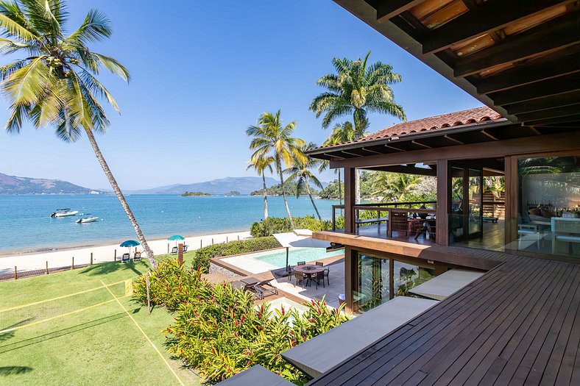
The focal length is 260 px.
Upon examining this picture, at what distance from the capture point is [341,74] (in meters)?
19.9

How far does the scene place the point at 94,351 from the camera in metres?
7.70

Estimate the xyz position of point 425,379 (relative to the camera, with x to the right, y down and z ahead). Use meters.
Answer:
(1.06, 1.47, 2.06)

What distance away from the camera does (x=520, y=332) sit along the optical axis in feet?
9.25

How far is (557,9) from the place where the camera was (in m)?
2.08

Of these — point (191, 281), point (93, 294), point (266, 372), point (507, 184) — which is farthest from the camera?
point (93, 294)

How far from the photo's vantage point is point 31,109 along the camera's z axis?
491 inches

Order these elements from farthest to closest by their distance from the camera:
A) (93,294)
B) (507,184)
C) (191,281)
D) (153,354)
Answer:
(93,294) > (191,281) > (153,354) > (507,184)

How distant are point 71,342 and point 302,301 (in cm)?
770

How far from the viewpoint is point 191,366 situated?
694 centimetres

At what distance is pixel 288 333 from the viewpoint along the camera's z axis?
221 inches

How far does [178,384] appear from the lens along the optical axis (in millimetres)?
6215

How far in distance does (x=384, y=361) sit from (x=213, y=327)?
5.57 metres

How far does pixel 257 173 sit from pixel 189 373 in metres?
22.5

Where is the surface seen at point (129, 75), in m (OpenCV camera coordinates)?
(-8.35, -6.11, 13.61)

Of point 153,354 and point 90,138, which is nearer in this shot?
point 153,354

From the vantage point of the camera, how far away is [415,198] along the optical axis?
85.9 feet

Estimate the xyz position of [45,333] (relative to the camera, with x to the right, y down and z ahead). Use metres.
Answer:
(-8.30, 4.77, 8.89)

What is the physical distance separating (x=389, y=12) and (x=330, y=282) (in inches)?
498

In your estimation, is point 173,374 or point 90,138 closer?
point 173,374

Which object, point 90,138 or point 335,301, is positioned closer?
point 335,301

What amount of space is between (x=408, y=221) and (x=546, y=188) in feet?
10.5

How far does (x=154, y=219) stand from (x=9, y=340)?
57.3 metres
